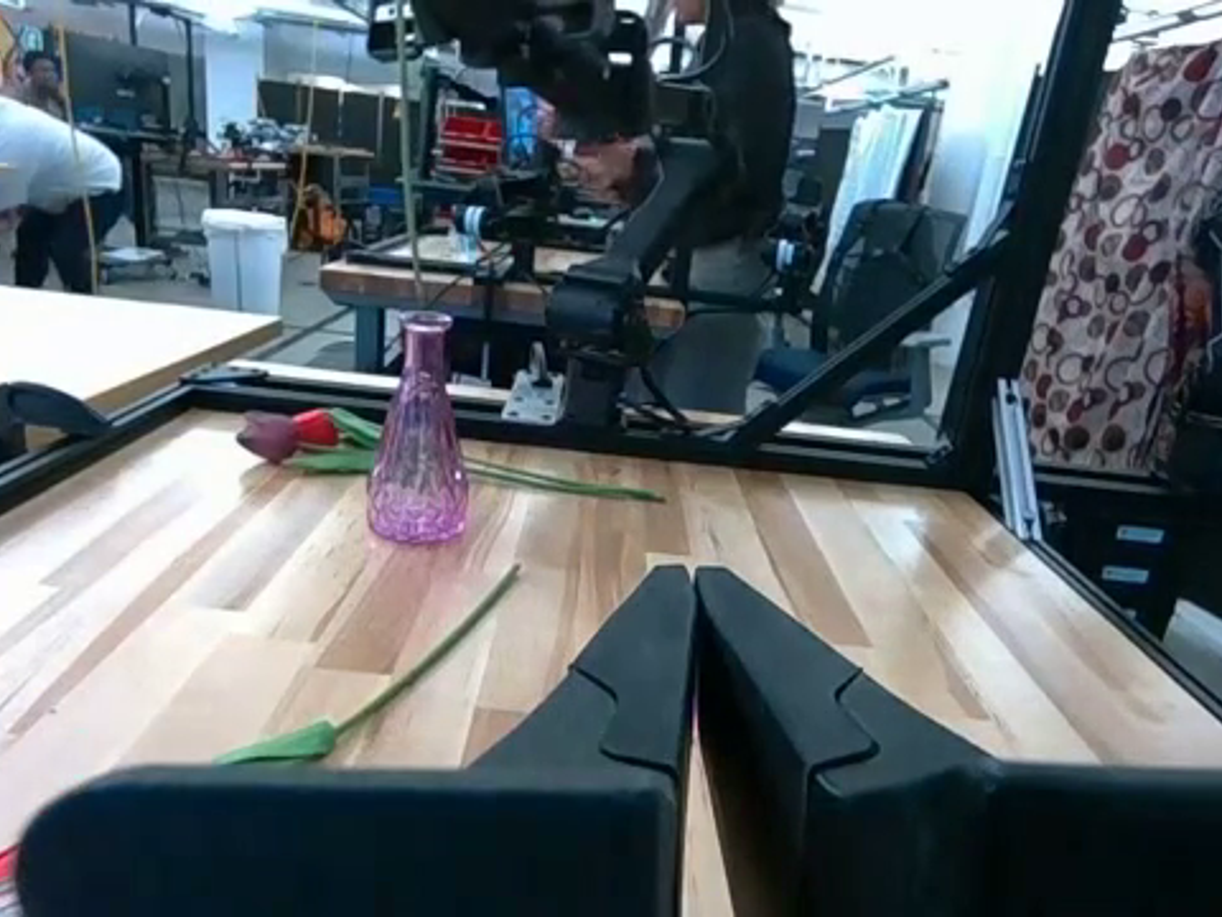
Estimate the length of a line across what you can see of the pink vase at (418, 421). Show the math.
Physical size ≈ 15.0 cm
Edges: (418, 314), (418, 543)
Size in pixels = 543 - 314 = 229 px
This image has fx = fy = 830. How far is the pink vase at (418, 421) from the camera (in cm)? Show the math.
Depth = focal length · physical size / size in pixels = 830 · 15.0 / 229 = 54.4 cm
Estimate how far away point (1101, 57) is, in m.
0.680
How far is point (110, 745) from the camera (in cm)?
34.4
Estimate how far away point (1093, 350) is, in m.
3.172
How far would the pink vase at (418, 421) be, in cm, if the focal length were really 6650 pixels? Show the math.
Depth = focal length · physical size / size in pixels = 6650 · 15.0 / 229 = 435.6 cm
